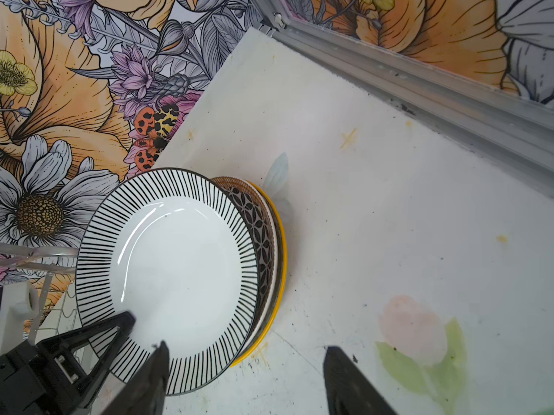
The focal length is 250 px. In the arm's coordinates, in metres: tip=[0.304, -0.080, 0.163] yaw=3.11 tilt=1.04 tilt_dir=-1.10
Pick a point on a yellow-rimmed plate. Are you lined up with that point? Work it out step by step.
Yellow-rimmed plate: at (280, 260)
Going straight down, the gripper lands at: (362, 342)
Gap right in the picture ≈ -0.050 m
Gap up in the picture ≈ 0.064 m
Picture right, in the arm's axes = (cos(yaw), sin(yaw)) = (cos(3.11), sin(3.11)) = (-1.000, 0.032)
Picture up, in the arm's axes = (-sin(yaw), cos(yaw)) = (-0.032, -1.000)
Move = gap right × picture right + gap up × picture up = -0.050 × (-1.000, 0.032) + 0.064 × (-0.032, -1.000) = (0.048, -0.066) m
Target = tip + move = (0.304, -0.080) + (0.048, -0.066) = (0.352, -0.146) m
Distance to move = √(0.048² + (-0.066)²) = 0.082 m
Lined up (within 0.02 m)? 0.082 ≥ 0.02, so no
